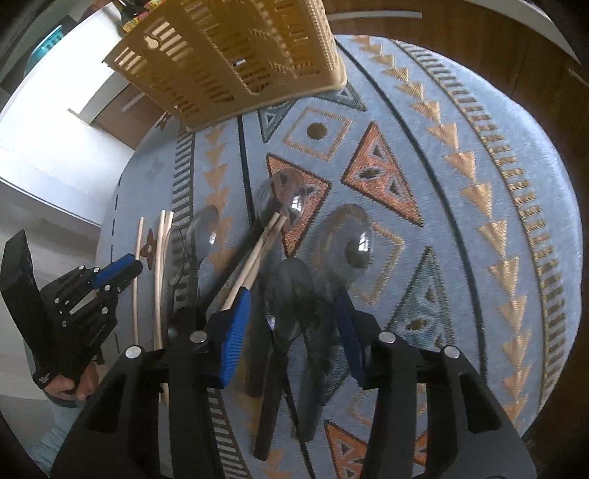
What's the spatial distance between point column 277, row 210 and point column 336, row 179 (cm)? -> 4.7 cm
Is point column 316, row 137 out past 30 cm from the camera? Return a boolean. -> false
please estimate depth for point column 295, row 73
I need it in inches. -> 6.1 in
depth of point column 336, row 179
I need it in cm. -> 15.1 cm
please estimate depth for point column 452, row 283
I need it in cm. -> 11.0 cm
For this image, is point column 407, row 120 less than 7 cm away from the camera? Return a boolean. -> false
